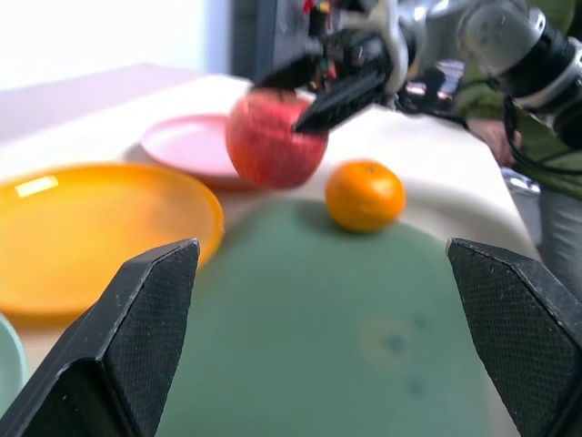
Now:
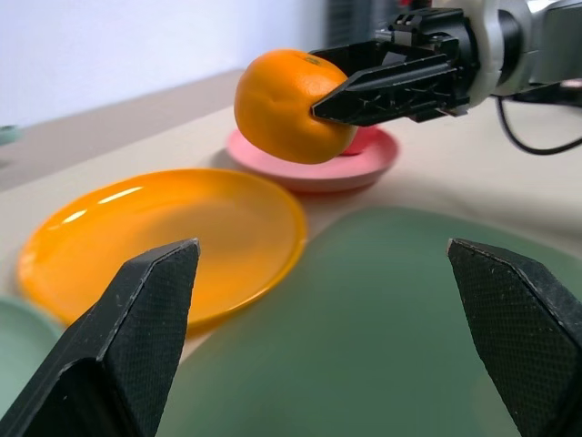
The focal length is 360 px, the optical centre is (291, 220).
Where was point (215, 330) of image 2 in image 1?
hidden
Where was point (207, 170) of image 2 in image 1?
[126, 166]
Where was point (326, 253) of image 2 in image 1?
[242, 238]
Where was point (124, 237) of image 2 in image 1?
[47, 229]
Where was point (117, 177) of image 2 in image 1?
[26, 171]
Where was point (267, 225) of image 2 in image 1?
[189, 216]
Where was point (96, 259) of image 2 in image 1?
[21, 250]
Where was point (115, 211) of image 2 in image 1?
[32, 205]
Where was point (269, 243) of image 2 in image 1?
[192, 231]
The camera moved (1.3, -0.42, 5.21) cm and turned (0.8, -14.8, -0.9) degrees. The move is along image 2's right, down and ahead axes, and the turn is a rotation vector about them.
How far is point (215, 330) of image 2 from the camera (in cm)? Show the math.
Match in image 1: hidden, so can't triangulate
Estimated depth ≈ 21.2 cm
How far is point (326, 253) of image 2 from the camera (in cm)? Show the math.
Match in image 1: (242, 238)
Lens distortion: small
Without the rotation = (242, 238) rotated by (-0.8, 14.8, 0.9) degrees = (335, 243)
Shift in y = 243 − 253 = -10 px
Pixels from centre = 243 − 220 = 23 px
Depth = (focal length × move down − pixels from centre × move ahead) ÷ shift = (360 × (-0.42) − 23 × 5.21) ÷ (-10) = (-151.2 − 119.83) ÷ (-10) = -271.03 ÷ (-10) = 27.1 cm
